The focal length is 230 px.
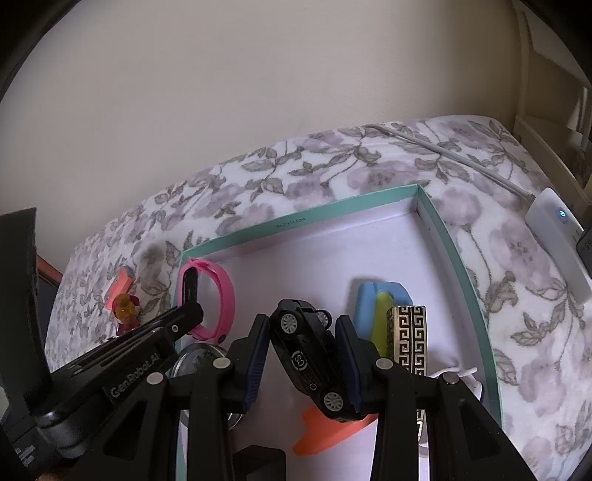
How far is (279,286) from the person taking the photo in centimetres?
19.0

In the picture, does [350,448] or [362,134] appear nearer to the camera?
[350,448]

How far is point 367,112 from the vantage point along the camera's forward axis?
28.4 cm

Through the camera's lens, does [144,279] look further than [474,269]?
Yes

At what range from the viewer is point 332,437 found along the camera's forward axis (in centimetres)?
10.3

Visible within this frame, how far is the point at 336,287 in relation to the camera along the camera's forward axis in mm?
174

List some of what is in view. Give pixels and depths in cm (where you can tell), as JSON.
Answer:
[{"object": "white power bank", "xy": [555, 237]}, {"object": "box floor", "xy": [314, 259], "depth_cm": 19.2}, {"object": "black toy car", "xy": [307, 355], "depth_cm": 9.9}]

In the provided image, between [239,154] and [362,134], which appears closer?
[362,134]

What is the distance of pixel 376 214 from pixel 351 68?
23.2 cm

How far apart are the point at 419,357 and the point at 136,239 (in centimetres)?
43.6

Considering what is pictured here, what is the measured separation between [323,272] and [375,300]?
56 millimetres

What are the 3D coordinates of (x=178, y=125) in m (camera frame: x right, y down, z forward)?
(-0.207, -0.230, 0.297)

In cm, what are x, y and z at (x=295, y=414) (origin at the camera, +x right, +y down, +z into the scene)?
(-0.4, 10.8, 13.4)

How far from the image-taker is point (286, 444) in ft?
0.40

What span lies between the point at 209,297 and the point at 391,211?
0.19m

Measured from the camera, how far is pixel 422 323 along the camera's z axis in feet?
0.36

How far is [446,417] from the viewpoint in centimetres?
4.5

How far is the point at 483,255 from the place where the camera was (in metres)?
0.14
